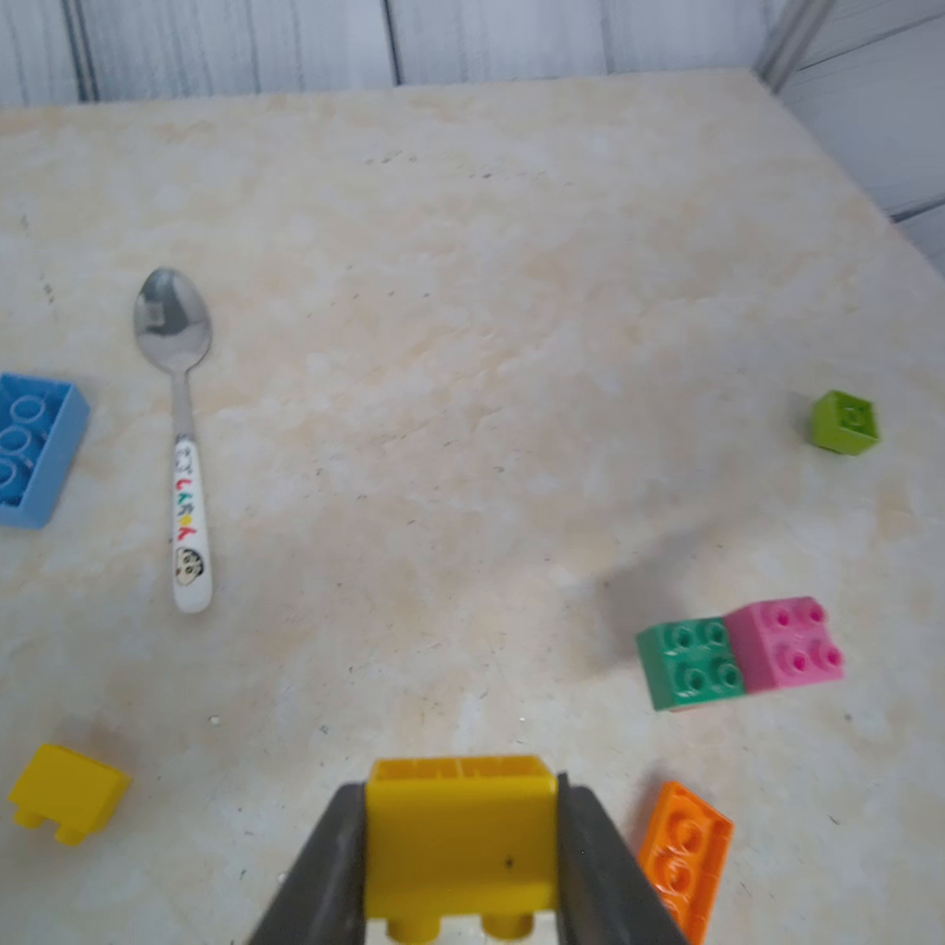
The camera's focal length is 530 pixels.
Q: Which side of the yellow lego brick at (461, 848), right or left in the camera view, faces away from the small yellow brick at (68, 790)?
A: Right
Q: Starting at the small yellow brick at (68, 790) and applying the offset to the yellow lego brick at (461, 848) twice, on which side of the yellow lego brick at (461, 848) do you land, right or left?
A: Right
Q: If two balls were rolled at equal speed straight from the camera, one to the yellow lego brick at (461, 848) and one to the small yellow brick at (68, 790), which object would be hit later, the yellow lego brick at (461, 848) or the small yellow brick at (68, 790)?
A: The small yellow brick
